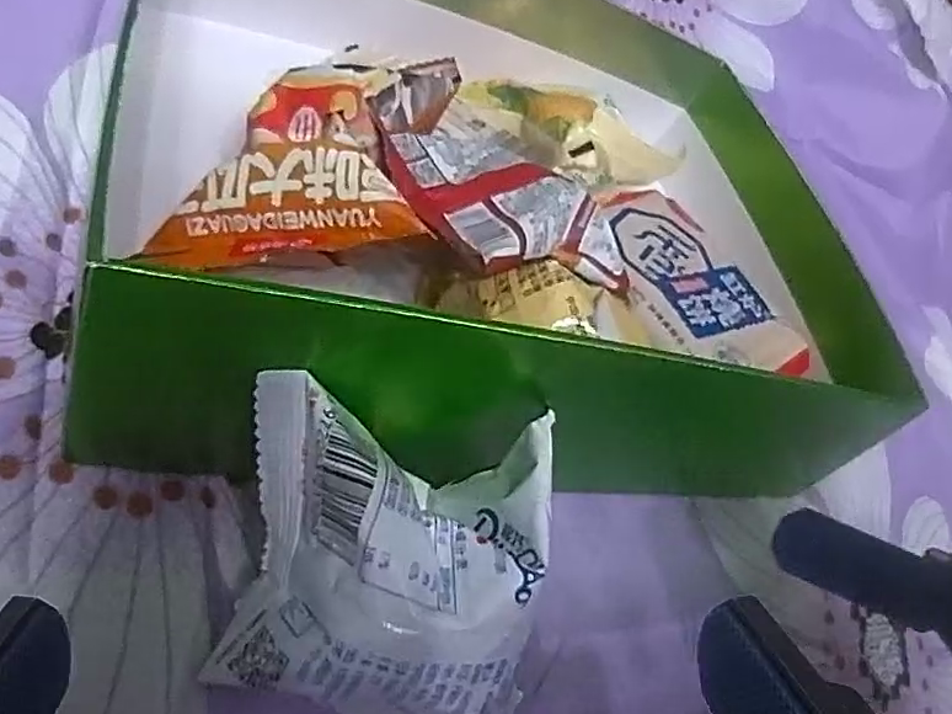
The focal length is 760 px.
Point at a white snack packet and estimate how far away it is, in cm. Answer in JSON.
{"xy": [386, 569], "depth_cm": 13.0}
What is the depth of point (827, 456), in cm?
23.6
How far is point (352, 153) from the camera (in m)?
0.181
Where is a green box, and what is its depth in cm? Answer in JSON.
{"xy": [493, 389], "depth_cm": 15.7}
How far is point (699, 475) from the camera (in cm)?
22.7
